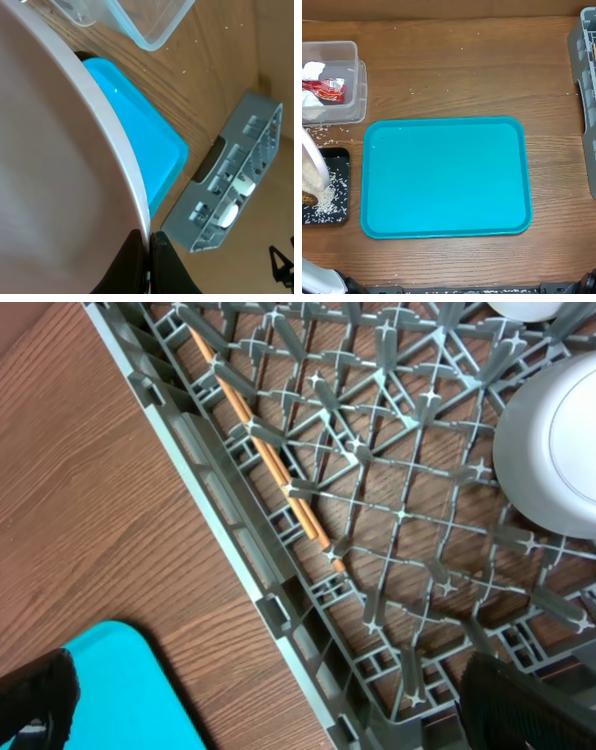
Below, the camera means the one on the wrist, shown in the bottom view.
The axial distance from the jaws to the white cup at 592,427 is 0.125 m.
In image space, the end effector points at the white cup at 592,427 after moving up.
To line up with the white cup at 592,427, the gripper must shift right.
